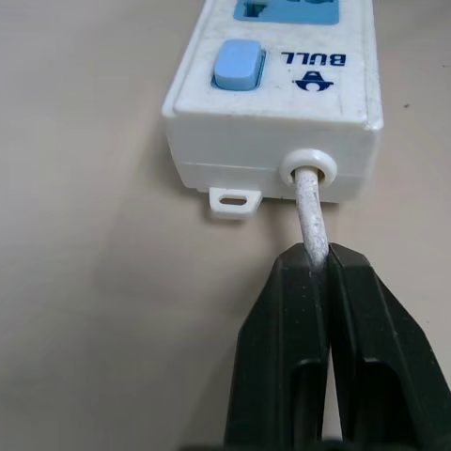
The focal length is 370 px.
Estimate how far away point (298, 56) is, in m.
0.109
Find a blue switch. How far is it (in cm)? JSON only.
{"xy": [239, 64], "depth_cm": 10.2}
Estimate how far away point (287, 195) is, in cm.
11.7
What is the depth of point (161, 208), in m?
0.129
